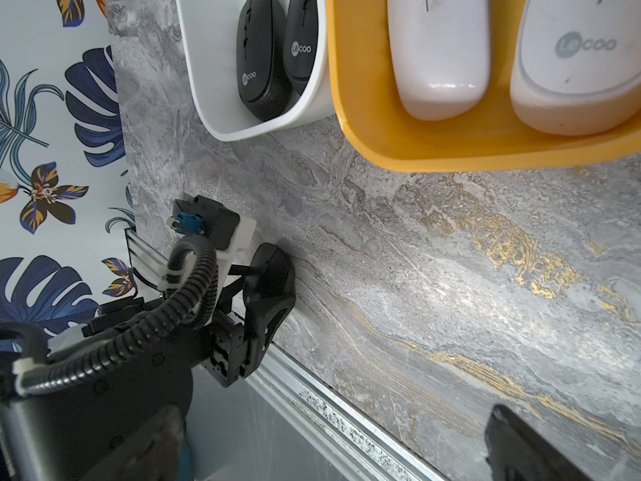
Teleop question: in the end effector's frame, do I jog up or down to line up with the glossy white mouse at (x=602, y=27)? up
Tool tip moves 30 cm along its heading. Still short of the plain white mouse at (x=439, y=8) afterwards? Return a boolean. false
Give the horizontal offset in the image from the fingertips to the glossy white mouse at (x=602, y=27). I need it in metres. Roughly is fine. right 0.10 m
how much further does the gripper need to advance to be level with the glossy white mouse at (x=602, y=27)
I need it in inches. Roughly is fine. around 3 in
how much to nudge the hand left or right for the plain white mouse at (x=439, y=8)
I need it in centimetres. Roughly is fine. right 5 cm
